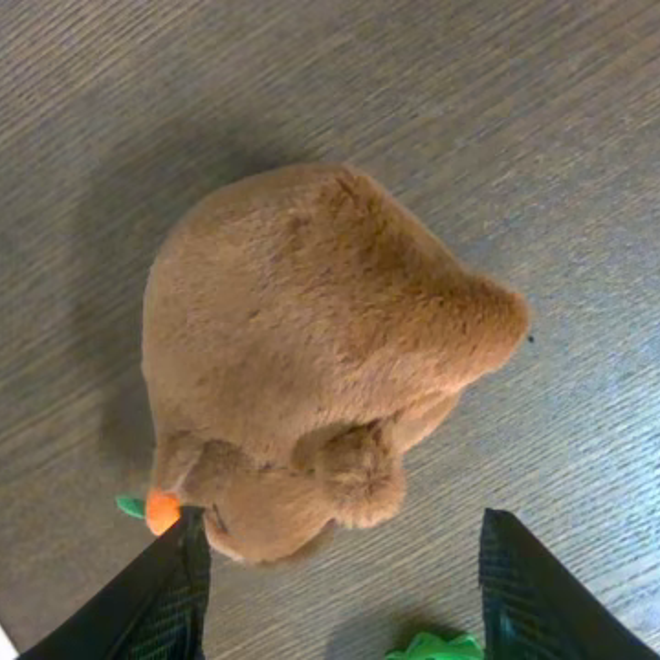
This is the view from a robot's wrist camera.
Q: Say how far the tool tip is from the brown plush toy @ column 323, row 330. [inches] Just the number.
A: 2.1
